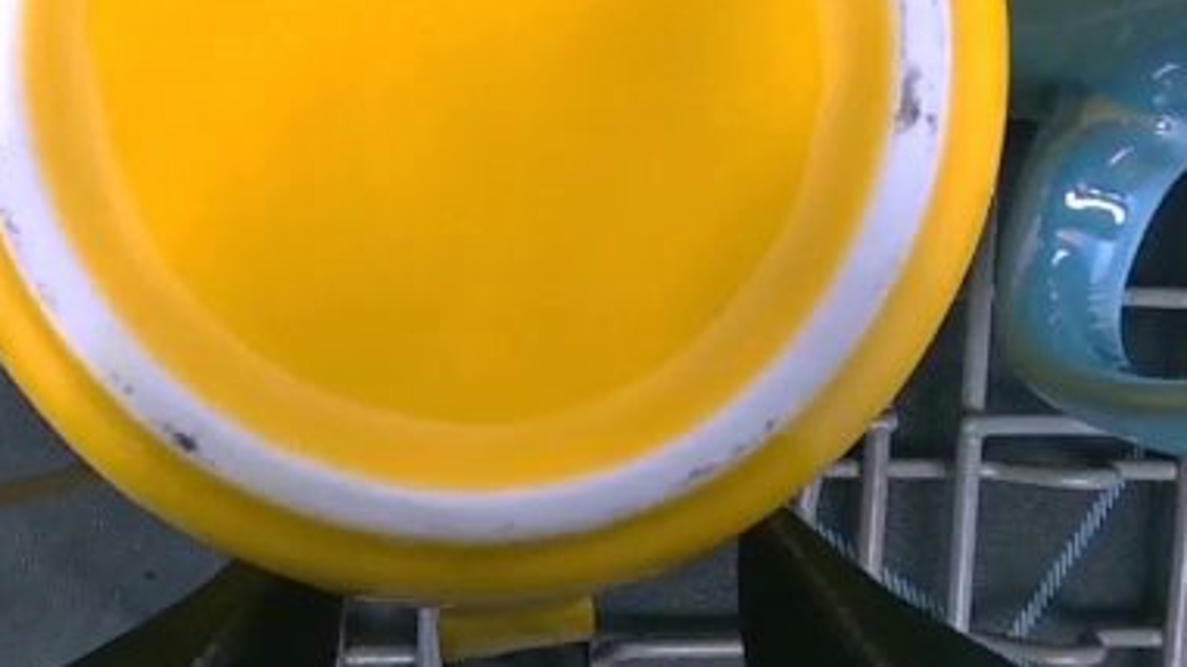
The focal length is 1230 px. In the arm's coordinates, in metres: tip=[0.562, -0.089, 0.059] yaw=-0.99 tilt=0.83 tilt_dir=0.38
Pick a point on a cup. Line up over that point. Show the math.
Cup: at (456, 48)
Where the gripper would land: (539, 540)
Gap right in the image ≈ -0.017 m
Gap up in the image ≈ 0.049 m
Image right, in the arm's axes = (cos(yaw), sin(yaw)) = (cos(-0.99), sin(-0.99)) = (0.549, -0.836)
Image up, in the arm's axes = (-sin(yaw), cos(yaw)) = (0.836, 0.549)
Move = gap right · image right + gap up · image up = -0.017 · (0.549, -0.836) + 0.049 · (0.836, 0.549) = (0.032, 0.041) m
Target = tip + move = (0.562, -0.089) + (0.032, 0.041) = (0.594, -0.048) m
Length of the move = √(0.032² + 0.041²) = 0.052 m
Lined up to begin with (within 0.02 m)? 0.052 ≥ 0.02, so no
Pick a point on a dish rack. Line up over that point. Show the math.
Dish rack: at (976, 500)
Where the gripper would land: (539, 540)
Gap right in the image ≈ 0.078 m
Gap up in the image ≈ -0.002 m
Image right, in the arm's axes = (cos(yaw), sin(yaw)) = (cos(-0.99), sin(-0.99)) = (0.549, -0.836)
Image up, in the arm's axes = (-sin(yaw), cos(yaw)) = (0.836, 0.549)
Move = gap right · image right + gap up · image up = 0.078 · (0.549, -0.836) + (-0.002) · (0.836, 0.549) = (0.041, -0.066) m
Target = tip + move = (0.562, -0.089) + (0.041, -0.066) = (0.603, -0.155) m
Length of the move = √(0.041² + (-0.066)²) = 0.078 m
Lined up to begin with (within 0.02 m)? 0.078 ≥ 0.02, so no
